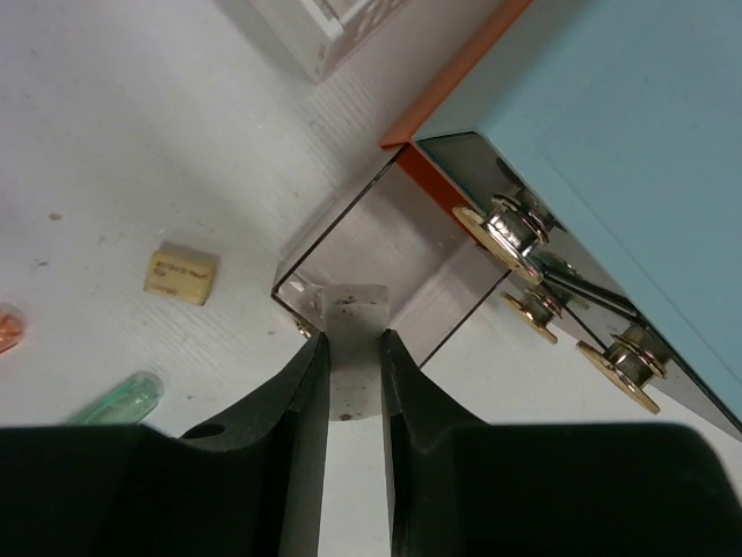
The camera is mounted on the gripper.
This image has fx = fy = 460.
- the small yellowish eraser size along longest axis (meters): 0.033
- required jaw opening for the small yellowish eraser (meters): 0.022
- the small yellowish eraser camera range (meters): 0.244
